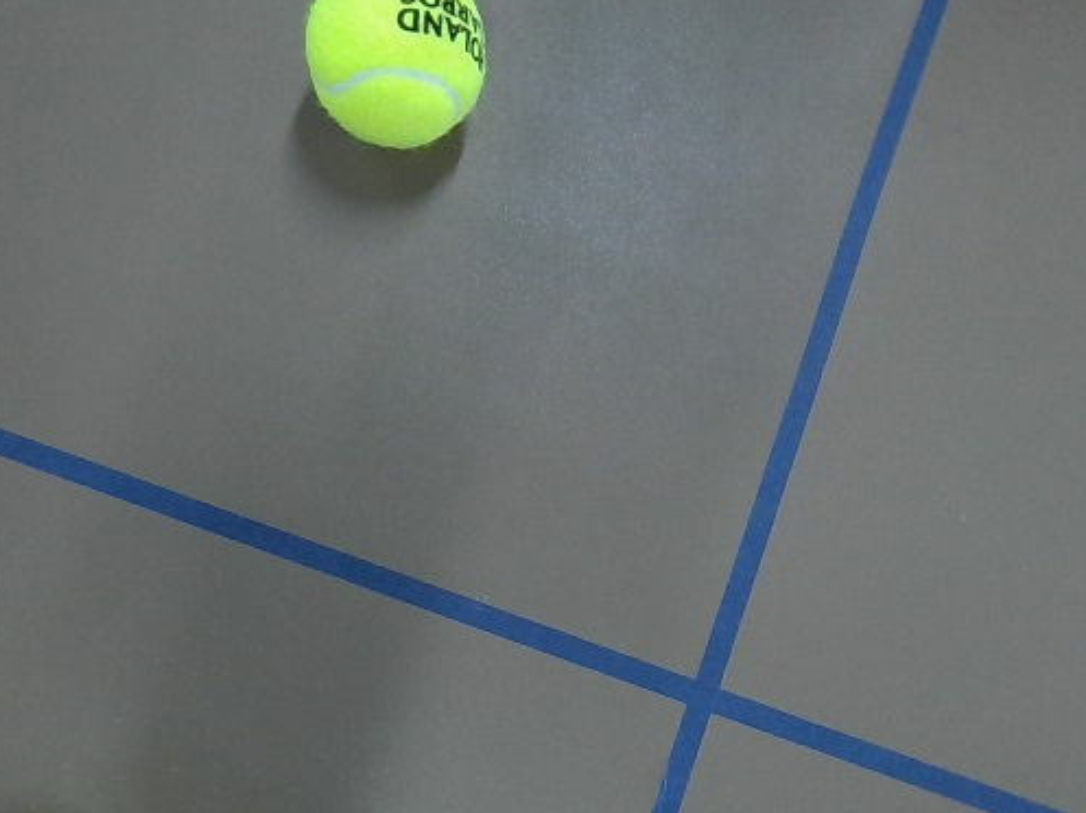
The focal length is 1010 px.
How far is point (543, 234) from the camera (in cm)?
41.2
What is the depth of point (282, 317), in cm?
40.3
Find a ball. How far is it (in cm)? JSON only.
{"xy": [396, 42], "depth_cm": 35.2}
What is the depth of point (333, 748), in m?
0.385
